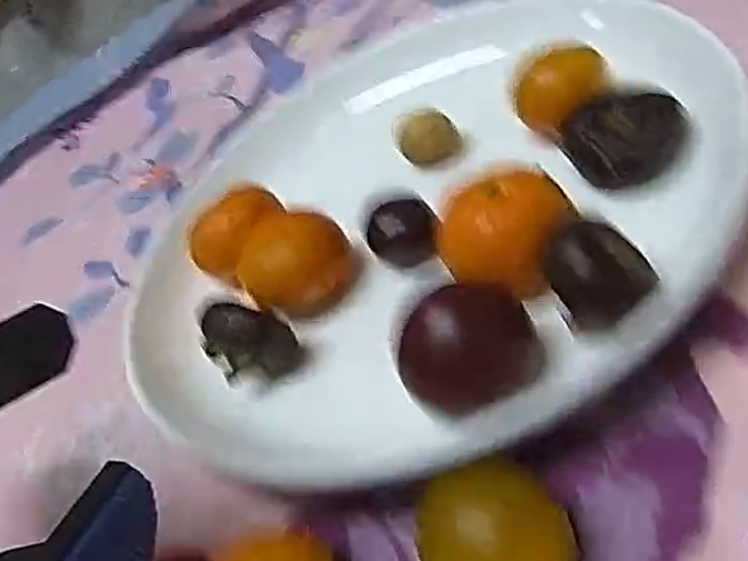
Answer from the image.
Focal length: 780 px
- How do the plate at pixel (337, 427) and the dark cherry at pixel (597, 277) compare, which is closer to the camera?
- It's the dark cherry.
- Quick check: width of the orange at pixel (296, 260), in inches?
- That'd be about 1.6 inches.
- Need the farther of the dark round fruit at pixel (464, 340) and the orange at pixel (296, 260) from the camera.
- My answer is the orange.
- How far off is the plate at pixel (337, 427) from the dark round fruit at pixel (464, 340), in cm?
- It's about 6.8 centimeters.
